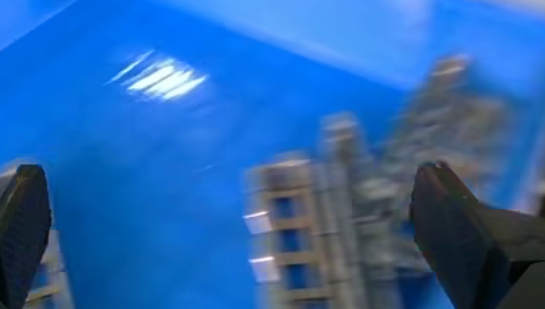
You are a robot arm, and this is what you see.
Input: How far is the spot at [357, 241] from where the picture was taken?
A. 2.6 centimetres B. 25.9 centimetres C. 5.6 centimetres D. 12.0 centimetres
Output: B
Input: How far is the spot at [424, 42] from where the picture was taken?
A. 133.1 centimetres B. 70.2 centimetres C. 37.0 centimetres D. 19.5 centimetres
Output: C
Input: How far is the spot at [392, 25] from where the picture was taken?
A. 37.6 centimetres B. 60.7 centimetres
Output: A
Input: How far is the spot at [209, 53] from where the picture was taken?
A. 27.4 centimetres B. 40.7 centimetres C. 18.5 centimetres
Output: B
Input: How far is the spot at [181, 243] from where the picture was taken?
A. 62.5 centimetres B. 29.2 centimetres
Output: B
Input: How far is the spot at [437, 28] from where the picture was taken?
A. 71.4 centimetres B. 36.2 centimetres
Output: B
